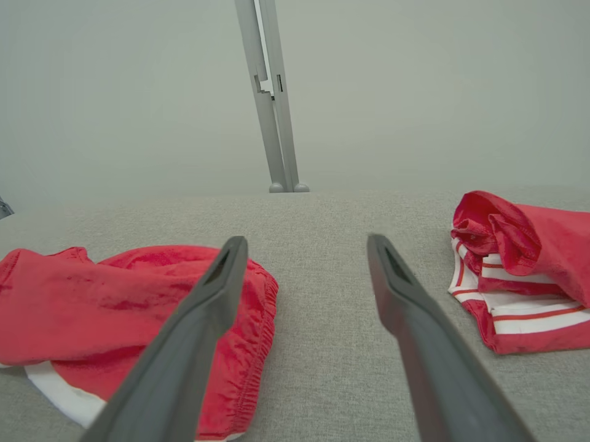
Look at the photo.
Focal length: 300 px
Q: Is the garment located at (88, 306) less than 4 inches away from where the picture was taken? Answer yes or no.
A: no
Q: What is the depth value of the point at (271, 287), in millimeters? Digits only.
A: 244
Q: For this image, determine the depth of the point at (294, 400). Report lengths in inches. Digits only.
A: 8.3
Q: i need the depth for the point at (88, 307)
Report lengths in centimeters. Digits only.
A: 23.1
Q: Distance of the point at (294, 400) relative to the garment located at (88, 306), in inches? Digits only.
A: 6.8
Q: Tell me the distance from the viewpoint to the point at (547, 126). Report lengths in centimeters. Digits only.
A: 60.8
